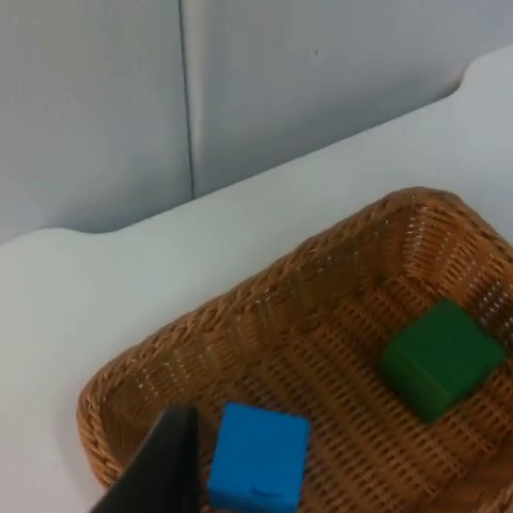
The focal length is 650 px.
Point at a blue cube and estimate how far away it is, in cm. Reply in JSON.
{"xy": [258, 459], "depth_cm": 36.5}
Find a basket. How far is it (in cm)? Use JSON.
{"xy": [245, 305], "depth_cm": 41.7}
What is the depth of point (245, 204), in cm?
53.4
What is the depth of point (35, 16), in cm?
37.7
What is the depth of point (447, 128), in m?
0.58
